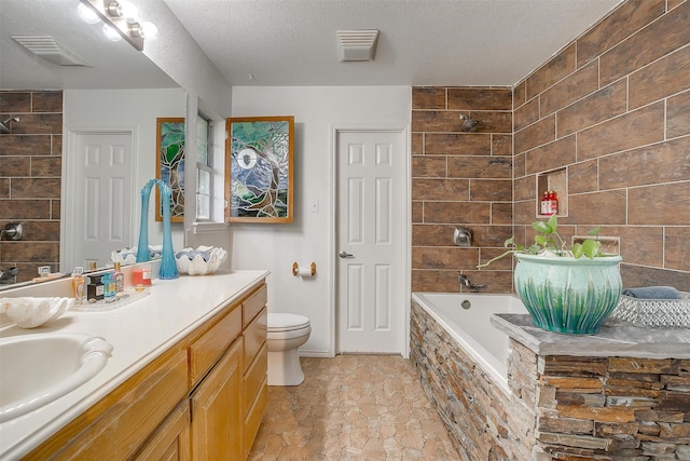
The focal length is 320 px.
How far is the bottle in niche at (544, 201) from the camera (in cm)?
231.2
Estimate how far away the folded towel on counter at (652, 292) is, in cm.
109.0
